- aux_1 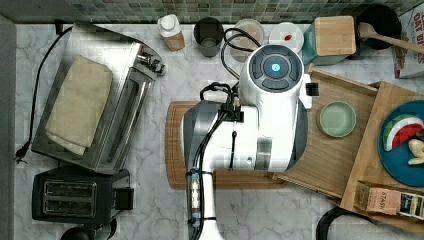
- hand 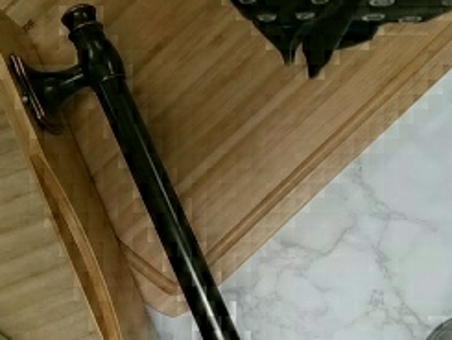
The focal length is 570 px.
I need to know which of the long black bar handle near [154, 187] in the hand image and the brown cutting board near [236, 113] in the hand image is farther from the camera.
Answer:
the brown cutting board
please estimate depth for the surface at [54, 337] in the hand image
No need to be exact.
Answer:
16 inches
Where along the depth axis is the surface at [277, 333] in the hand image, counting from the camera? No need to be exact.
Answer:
18 inches
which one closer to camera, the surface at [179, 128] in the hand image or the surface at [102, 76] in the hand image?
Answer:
the surface at [102, 76] in the hand image
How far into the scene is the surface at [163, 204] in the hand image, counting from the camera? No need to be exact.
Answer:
14 inches
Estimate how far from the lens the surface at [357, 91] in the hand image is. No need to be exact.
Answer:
18 inches
